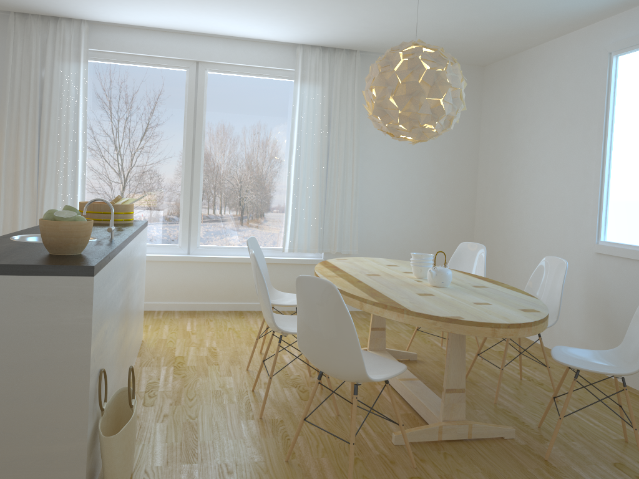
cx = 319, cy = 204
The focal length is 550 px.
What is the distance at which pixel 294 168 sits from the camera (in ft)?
18.2

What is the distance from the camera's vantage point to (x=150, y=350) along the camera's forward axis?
4.13 m

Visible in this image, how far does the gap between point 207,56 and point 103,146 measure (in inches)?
52.1

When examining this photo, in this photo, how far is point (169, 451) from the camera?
2.60 metres

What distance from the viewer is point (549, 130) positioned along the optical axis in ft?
16.1

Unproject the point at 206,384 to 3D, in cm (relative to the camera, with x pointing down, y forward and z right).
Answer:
(114, 349, -72)

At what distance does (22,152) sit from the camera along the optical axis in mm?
4994

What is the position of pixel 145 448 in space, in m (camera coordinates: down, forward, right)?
(1.16, 2.62, -0.82)

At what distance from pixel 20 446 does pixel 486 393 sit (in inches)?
107

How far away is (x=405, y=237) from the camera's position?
5935 millimetres

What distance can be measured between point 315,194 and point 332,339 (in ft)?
10.9

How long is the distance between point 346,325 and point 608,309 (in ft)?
9.06

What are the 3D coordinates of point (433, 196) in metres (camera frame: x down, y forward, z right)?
(-0.09, 5.99, 1.23)

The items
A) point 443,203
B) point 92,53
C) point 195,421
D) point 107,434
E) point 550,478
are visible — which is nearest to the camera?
point 107,434

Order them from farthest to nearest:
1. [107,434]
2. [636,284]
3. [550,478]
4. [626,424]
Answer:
1. [636,284]
2. [626,424]
3. [550,478]
4. [107,434]

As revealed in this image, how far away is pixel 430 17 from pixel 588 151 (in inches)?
65.4

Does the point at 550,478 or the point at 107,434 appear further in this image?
the point at 550,478

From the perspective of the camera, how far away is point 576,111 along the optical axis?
4.55m

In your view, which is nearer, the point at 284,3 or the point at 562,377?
the point at 562,377

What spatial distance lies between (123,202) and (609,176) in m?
3.68

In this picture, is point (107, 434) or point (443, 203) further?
point (443, 203)

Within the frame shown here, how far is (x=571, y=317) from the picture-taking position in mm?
4508

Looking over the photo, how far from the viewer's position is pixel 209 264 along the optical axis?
18.0 feet
